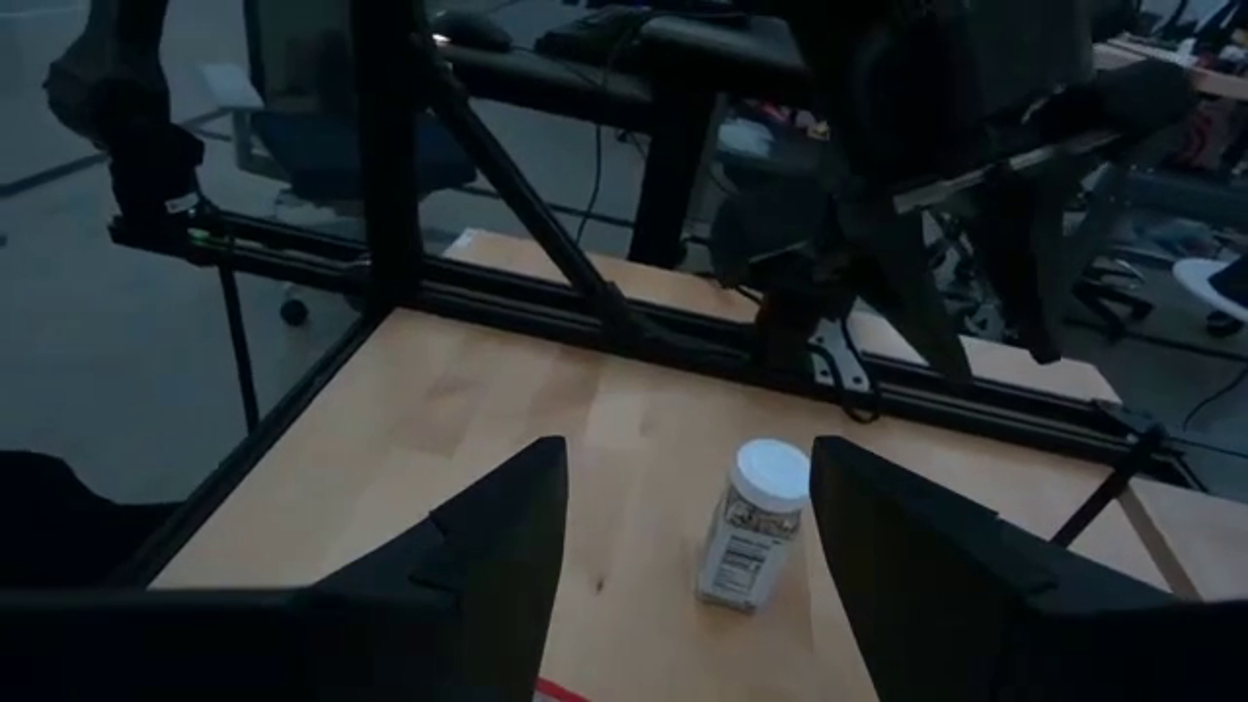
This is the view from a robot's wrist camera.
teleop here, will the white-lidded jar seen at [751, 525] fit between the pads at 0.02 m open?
nope
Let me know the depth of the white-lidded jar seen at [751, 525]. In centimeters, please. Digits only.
34.7
